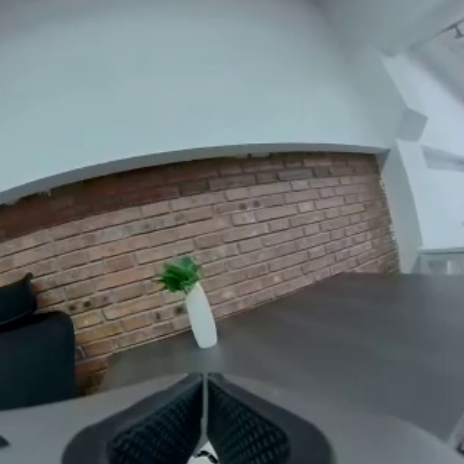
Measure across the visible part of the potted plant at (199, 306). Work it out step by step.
Physical span ~ 26.1 cm
Edges: (171, 262), (216, 333)
Apparent span = sqrt((216 - 171)**2 + (333 - 262)**2) = 84 px
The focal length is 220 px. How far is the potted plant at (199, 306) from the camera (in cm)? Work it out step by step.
Depth = focal length * physical span / apparent span = 220 * 26.1 / 84 = 68.4 cm
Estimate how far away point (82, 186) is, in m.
0.800
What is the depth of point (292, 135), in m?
0.892
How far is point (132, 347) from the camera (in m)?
0.829
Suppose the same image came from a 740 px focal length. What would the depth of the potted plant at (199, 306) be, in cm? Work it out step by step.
Depth = focal length * physical span / apparent span = 740 * 26.1 / 84 = 229.9 cm
